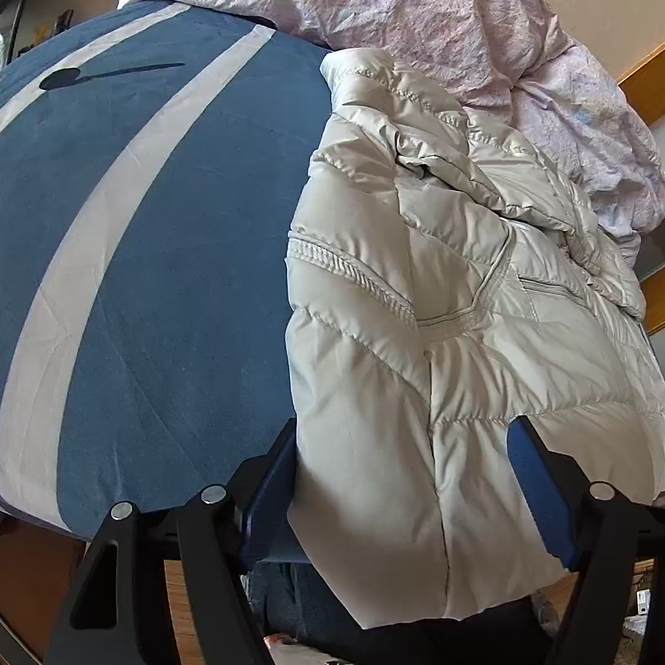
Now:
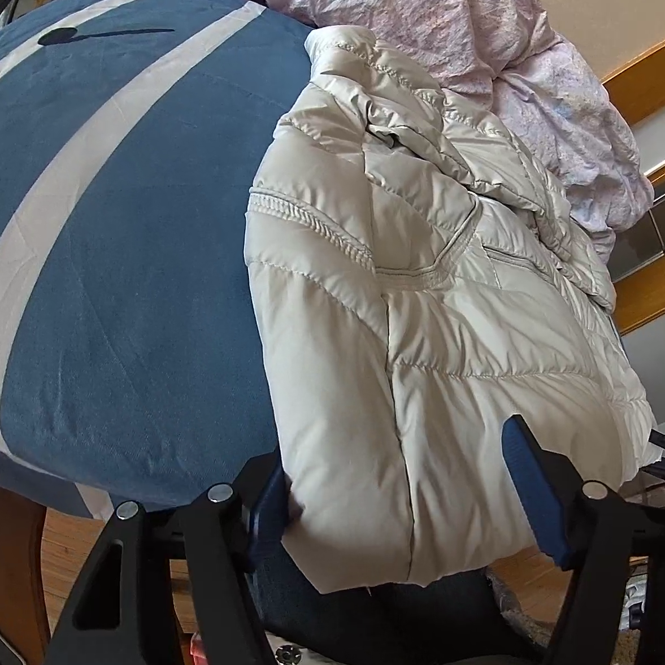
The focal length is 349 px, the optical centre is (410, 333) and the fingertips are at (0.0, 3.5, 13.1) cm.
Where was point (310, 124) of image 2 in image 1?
[343, 159]
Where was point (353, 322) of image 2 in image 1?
[398, 386]
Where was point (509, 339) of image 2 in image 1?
[548, 375]
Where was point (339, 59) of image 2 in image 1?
[361, 88]
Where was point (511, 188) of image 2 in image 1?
[541, 210]
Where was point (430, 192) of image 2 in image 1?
[464, 226]
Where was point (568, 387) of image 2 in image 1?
[604, 417]
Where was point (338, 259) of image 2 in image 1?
[385, 320]
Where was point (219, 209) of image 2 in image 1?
[258, 266]
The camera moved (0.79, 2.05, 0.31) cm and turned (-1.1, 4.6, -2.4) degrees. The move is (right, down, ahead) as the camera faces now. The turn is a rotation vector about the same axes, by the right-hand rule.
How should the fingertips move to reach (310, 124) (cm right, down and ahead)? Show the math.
In image 1: (343, 159)
Lens distortion: too large to triangulate
Estimated depth: about 16.1 cm
Right of the camera: about -5.5 cm
Down from the camera: about -11.5 cm
From the fingertips = (right, down, depth) - fingertips = (-5.5, -11.5, 16.1) - (0.0, 3.5, 13.1) = (-5.5, -15.0, 3.0) cm
If I closed now, would that point be between the fingertips? no
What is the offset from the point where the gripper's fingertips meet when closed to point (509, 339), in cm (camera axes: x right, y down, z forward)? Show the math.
In image 1: (548, 375)
Lens distortion: too large to triangulate
Estimated depth: about 18.8 cm
Right of the camera: about 5.5 cm
Down from the camera: about 0.4 cm
From the fingertips = (right, down, depth) - fingertips = (5.5, 0.4, 18.8) - (0.0, 3.5, 13.1) = (5.5, -3.1, 5.7) cm
If I closed now, would that point be between the fingertips? no
